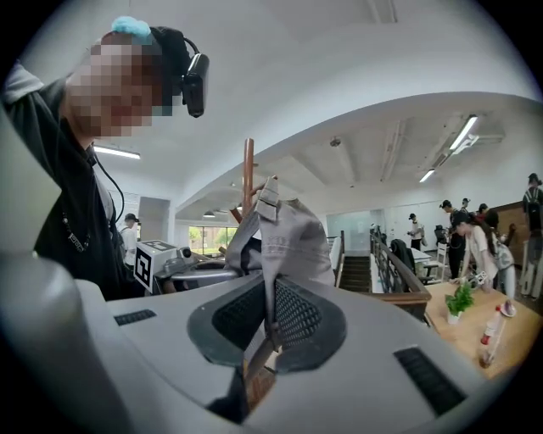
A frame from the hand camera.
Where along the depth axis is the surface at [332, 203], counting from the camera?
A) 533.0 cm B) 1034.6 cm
A) 533.0 cm
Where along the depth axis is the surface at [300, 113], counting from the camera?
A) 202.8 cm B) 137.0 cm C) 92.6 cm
C) 92.6 cm
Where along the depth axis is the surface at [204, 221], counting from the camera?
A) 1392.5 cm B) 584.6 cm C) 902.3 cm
B) 584.6 cm
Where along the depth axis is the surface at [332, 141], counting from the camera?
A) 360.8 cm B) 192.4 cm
B) 192.4 cm
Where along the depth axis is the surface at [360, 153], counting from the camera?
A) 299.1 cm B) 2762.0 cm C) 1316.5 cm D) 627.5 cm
A) 299.1 cm
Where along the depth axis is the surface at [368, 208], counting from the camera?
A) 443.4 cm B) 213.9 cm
A) 443.4 cm
